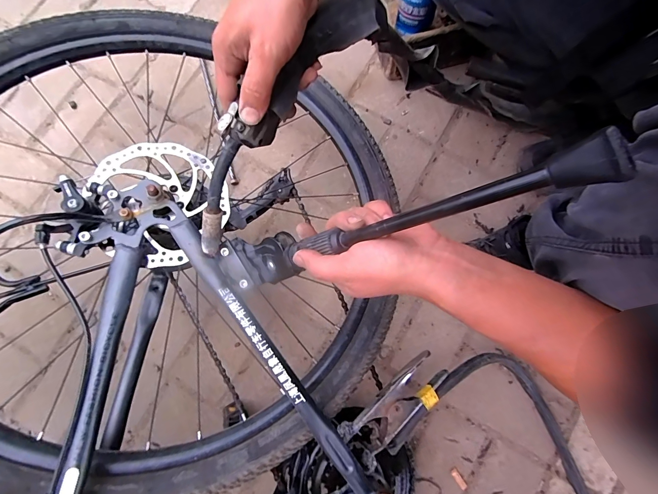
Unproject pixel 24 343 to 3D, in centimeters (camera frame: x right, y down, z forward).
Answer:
(-52.1, 16.5, 56.0)

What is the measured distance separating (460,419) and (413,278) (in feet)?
1.316

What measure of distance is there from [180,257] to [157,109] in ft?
1.400

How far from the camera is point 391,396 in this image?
0.418 metres

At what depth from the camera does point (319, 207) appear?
589mm

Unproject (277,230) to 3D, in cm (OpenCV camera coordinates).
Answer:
(-9.3, -3.0, 59.6)

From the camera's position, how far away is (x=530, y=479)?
19.58 inches

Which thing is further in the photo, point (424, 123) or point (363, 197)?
point (424, 123)

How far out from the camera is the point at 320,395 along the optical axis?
15.32 inches

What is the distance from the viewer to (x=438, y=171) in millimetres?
604

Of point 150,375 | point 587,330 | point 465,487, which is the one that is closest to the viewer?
point 587,330

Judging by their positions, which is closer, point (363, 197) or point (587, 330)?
point (587, 330)

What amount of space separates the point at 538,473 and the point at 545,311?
418 millimetres

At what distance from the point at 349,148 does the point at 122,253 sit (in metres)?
0.332

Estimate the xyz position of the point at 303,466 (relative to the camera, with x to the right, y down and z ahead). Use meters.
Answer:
(-0.033, 0.287, 0.428)

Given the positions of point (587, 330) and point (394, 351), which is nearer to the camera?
point (587, 330)

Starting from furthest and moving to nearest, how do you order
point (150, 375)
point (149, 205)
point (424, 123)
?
point (424, 123) > point (150, 375) > point (149, 205)

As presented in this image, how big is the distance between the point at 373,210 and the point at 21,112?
30.15 inches

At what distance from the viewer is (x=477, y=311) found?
25.0cm

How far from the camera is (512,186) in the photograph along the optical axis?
7.26 inches

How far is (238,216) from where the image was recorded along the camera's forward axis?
48.0 cm

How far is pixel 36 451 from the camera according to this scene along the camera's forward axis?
1.052 feet

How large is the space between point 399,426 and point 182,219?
0.355m
